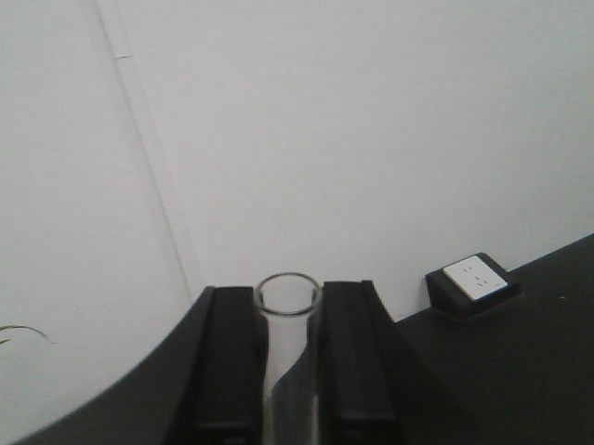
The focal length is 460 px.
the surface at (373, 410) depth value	3.1 inches.
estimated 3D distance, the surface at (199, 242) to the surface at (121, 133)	8.2 inches.
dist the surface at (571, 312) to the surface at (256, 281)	21.3 inches.
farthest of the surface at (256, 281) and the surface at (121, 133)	The surface at (256, 281).
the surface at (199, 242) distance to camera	29.2 inches.
